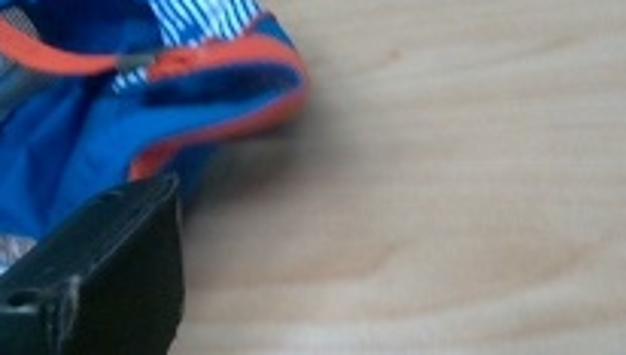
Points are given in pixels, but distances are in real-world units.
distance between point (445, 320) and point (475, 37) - 5 in
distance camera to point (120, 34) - 11 in
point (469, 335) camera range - 6 in
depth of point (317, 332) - 7 in
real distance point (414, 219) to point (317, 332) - 2 in
